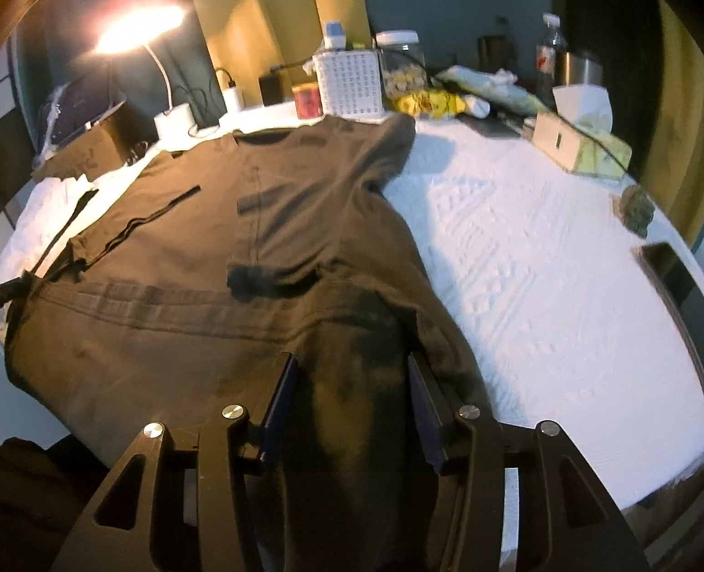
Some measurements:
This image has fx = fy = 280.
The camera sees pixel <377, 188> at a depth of 20.3 cm.
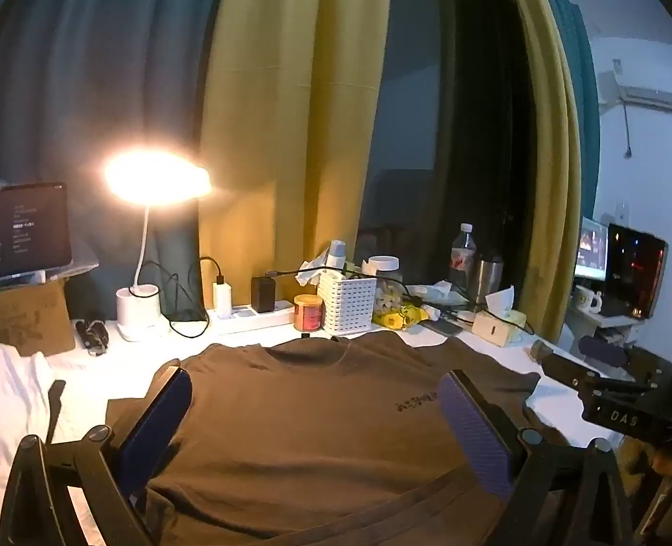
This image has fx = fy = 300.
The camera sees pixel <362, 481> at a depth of 24.1 cm.
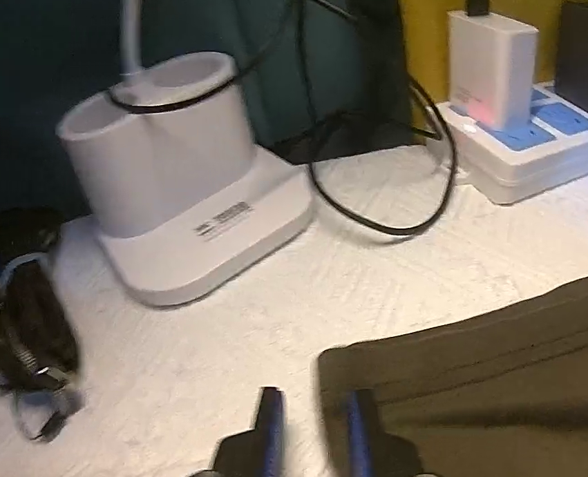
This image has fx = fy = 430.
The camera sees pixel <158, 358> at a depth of 15.9 cm.
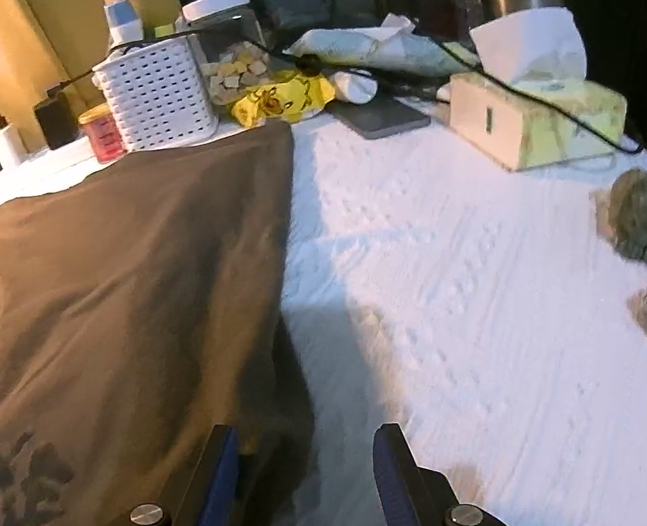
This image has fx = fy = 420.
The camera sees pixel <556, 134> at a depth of 25.0 cm.
